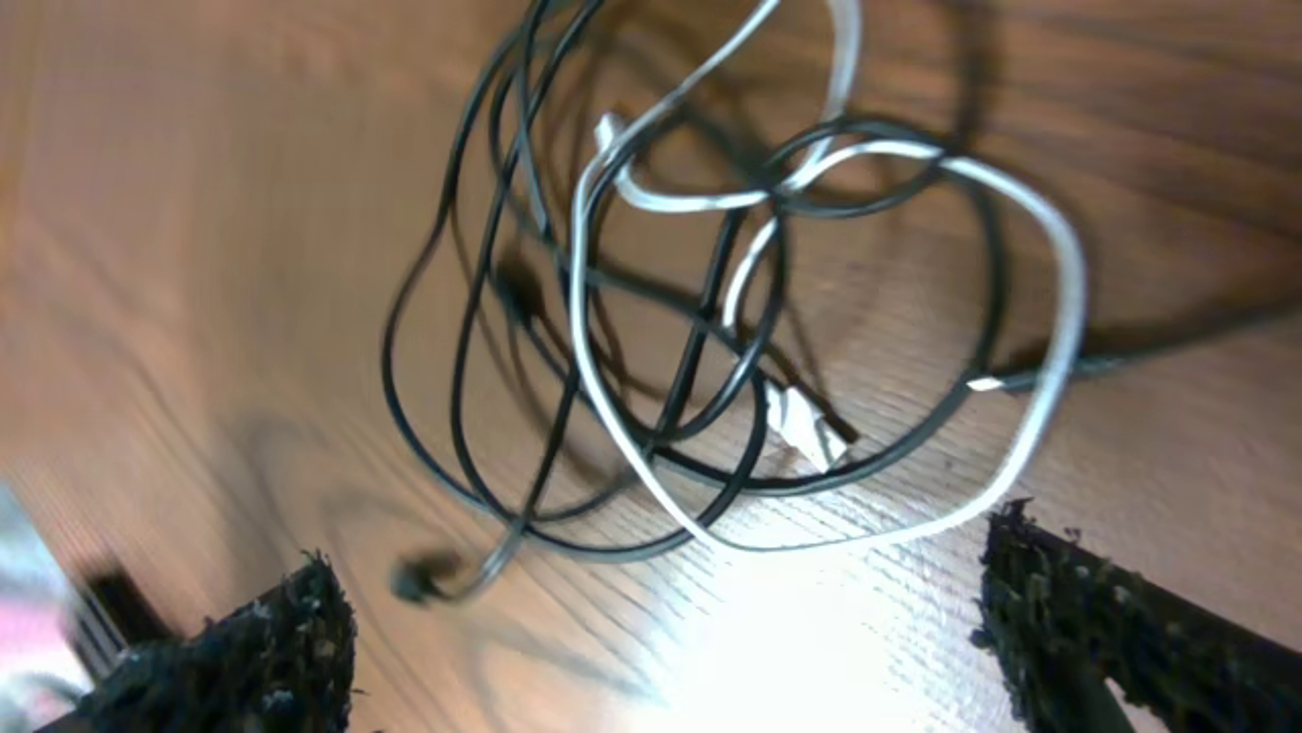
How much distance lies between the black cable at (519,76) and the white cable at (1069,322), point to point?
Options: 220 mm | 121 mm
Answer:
220 mm
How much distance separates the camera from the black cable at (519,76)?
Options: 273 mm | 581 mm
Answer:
273 mm
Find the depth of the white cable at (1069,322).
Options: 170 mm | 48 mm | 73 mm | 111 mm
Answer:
170 mm
